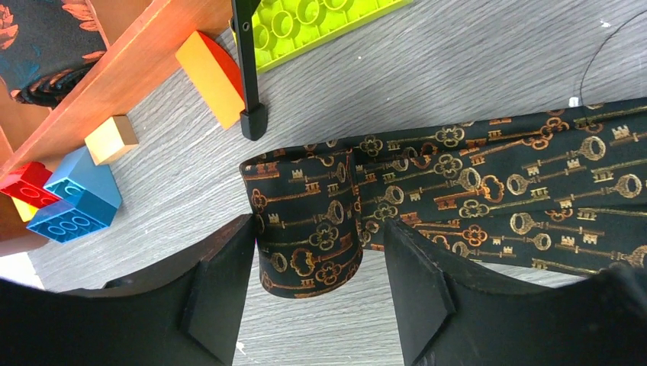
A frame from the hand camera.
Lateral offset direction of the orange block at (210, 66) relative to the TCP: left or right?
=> left
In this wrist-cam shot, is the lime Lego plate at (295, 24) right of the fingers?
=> no
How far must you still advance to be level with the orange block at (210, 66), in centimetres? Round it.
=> 9 centimetres
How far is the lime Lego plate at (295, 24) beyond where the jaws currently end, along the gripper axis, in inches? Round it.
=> 4 inches
